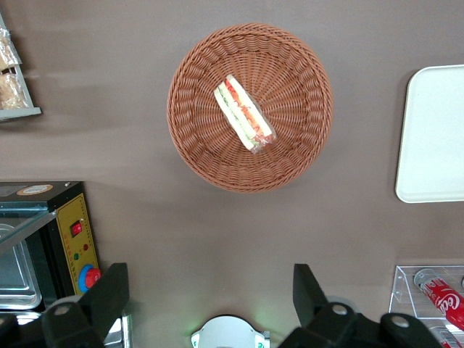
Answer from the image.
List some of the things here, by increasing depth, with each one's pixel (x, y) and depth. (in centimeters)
1. plastic wrapped bread: [244, 115], 45.5 cm
2. gray rack: [5, 114], 51.1 cm
3. brown wicker basket: [290, 84], 51.5 cm
4. black toaster oven: [48, 253], 51.8 cm
5. red soda bottle: [449, 302], 54.1 cm
6. white tray: [431, 167], 56.5 cm
7. clear plastic container: [406, 298], 66.1 cm

